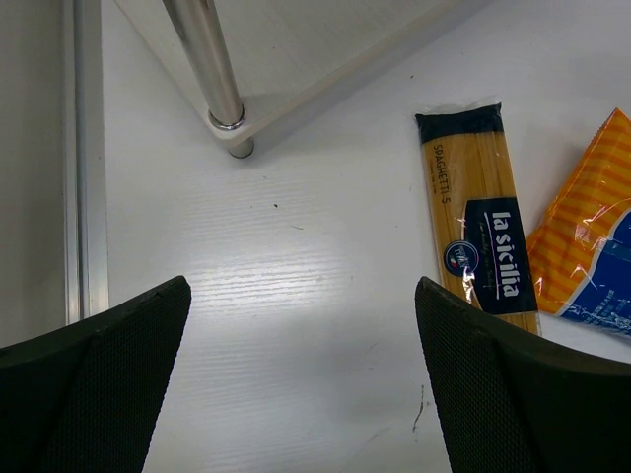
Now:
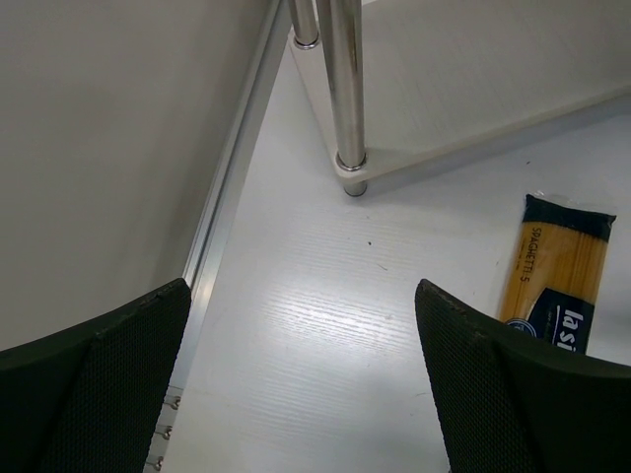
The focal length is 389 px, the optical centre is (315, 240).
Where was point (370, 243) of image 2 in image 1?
[276, 206]
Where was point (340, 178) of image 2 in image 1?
[221, 141]
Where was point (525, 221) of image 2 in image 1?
[424, 142]
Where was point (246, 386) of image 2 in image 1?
[189, 407]
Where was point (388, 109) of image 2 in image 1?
[254, 46]
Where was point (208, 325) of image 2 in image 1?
hidden
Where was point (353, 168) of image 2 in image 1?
[233, 126]
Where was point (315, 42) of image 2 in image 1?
out of view
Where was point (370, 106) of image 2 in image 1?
[231, 47]
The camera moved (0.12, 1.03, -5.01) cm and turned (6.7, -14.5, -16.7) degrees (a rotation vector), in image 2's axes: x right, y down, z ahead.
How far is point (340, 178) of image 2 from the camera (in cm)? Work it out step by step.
Same point in image 1: (221, 141)
Lens distortion: small
Without the rotation = (221, 141) rotated by (-6.7, 14.5, 16.7) degrees = (345, 182)
Parallax in x = 345 - 340 = 5 px, too small to triangulate
Depth ≈ 37.4 cm
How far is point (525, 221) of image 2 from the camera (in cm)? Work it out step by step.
Same point in image 1: (424, 142)
Lens distortion: small
Without the rotation = (424, 142) rotated by (-6.7, 14.5, 16.7) degrees = (557, 234)
Parallax in x = 557 - 525 = 32 px
Pixels from centre = 557 - 315 = 242 px
Depth = (focal length * move right - pixels from centre * move ahead) / parallax = (389 * 0.12 - 242 * (-5.01)) / 32 = (46.68 - (-1212.42)) / 32 = 1259.1 / 32 = 39.3 cm
